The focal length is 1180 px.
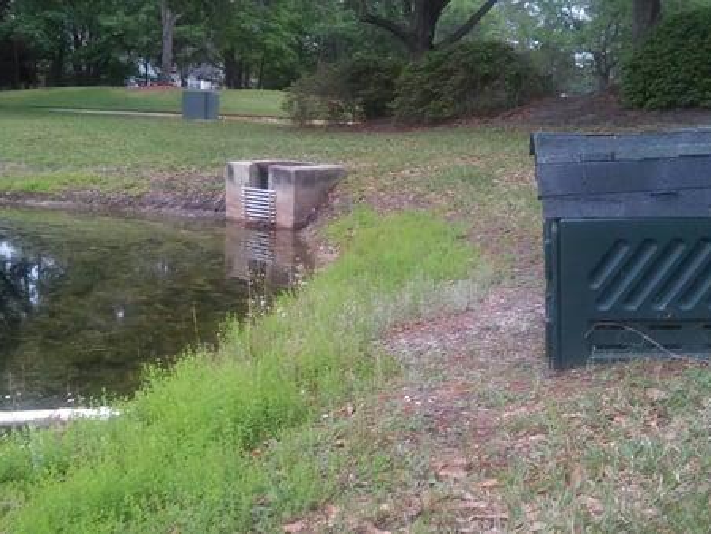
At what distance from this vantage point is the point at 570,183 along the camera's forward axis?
591 centimetres

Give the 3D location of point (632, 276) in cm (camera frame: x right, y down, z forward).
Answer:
(138, 5, 590)

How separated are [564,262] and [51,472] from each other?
2788mm

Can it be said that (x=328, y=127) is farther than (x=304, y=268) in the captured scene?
Yes

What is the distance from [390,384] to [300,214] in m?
10.6

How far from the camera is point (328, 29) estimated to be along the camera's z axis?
48.6 m

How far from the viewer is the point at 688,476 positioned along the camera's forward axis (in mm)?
4594

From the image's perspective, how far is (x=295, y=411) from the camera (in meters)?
6.19

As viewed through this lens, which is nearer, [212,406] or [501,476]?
[501,476]

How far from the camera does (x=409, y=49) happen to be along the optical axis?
101ft

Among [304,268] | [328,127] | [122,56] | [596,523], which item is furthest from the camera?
[122,56]

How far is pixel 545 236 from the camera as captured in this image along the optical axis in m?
6.24

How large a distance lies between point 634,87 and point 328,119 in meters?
7.89

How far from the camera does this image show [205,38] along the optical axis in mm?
55286

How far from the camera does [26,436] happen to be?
6.64 metres

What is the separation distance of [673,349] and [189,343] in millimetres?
4819

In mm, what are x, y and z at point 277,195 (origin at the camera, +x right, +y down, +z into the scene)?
(-1124, -1032, 17006)

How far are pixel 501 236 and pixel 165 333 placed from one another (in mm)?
3607

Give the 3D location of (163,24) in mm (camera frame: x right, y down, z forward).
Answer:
(-8032, -10158, 49100)

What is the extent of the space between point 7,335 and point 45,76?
52.3 metres

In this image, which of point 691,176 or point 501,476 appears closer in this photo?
point 501,476

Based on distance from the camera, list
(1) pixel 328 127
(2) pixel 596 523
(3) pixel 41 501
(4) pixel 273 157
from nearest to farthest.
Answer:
(2) pixel 596 523
(3) pixel 41 501
(4) pixel 273 157
(1) pixel 328 127

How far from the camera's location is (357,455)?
17.3 feet
